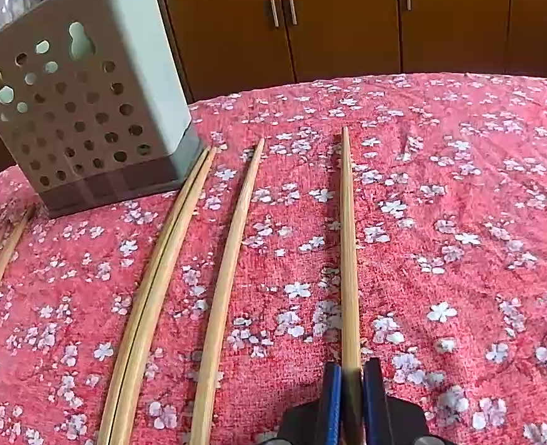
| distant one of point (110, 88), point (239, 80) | point (239, 80) |
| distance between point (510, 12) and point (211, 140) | 1377 millimeters |
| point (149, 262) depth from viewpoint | 190 millimeters |
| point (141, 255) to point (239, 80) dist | 1266 millimeters |
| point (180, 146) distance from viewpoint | 243 millimeters |
